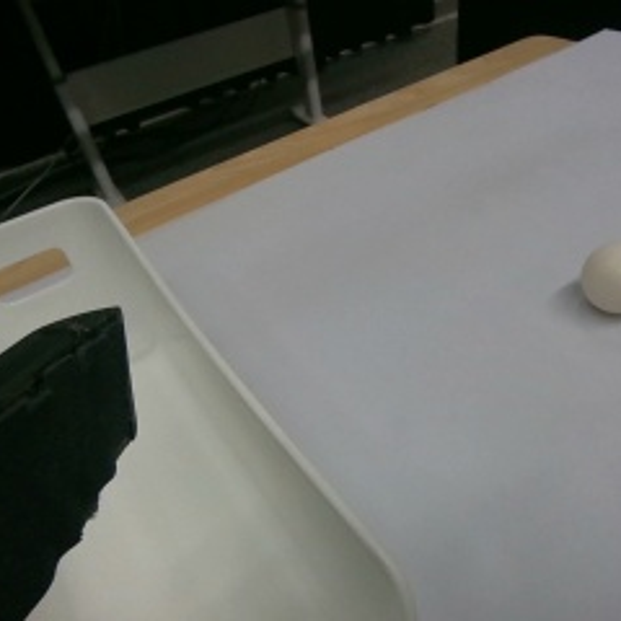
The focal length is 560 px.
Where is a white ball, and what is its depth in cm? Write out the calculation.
Pixel: (619, 278)
Edge pixels: (618, 241), (618, 311)
Size in pixels = 311 - 241 = 70 px
Real size ≈ 3.8 cm
Depth = focal length × real size / size in pixels = 560 × 3.8 / 70 = 30.4 cm
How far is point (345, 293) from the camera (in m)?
0.359
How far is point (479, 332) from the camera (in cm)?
32.3
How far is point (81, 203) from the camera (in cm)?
29.2
